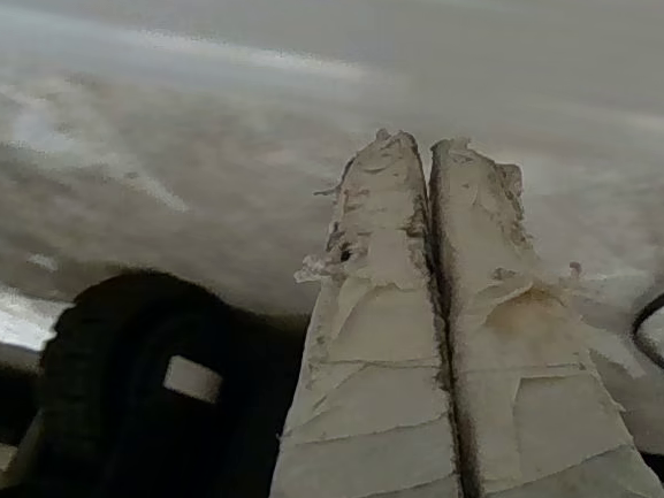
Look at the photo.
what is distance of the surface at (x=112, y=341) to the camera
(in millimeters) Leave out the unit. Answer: 472
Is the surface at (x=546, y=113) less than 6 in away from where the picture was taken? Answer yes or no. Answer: no
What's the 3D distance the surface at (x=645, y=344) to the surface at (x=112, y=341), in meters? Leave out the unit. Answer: 0.318
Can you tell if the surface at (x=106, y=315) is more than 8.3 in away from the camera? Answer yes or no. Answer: yes
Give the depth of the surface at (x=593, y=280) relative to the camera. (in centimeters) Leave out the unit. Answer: 34.0
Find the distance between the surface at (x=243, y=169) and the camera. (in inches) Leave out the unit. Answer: 12.6
